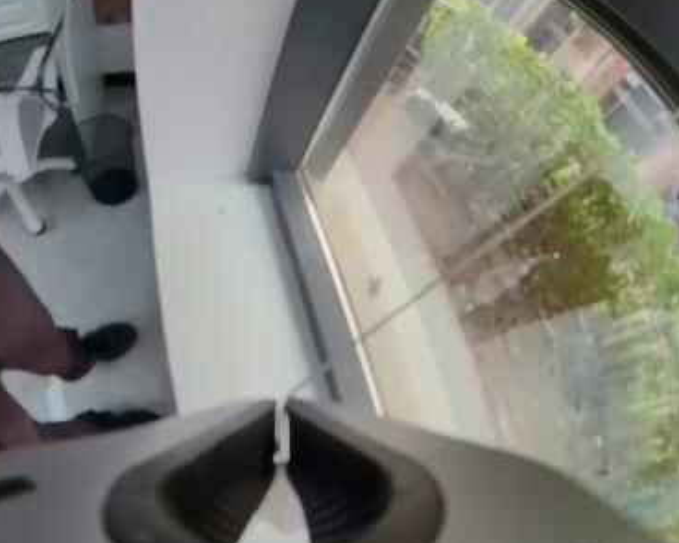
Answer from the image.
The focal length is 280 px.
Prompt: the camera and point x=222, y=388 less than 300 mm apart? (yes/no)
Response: no

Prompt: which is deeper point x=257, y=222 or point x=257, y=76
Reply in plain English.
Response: Of the two, point x=257, y=222 and point x=257, y=76, the farther is point x=257, y=222.

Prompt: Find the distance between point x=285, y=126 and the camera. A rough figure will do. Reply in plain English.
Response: Point x=285, y=126 sits 544 mm from the camera.

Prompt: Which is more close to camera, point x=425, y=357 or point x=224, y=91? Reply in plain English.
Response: Between point x=425, y=357 and point x=224, y=91, the one that comes first in depth is point x=224, y=91.

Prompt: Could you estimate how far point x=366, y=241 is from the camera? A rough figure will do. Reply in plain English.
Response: Point x=366, y=241 sits 769 mm from the camera.

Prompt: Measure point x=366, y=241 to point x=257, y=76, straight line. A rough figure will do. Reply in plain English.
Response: The distance separating point x=366, y=241 and point x=257, y=76 is roughly 487 mm.

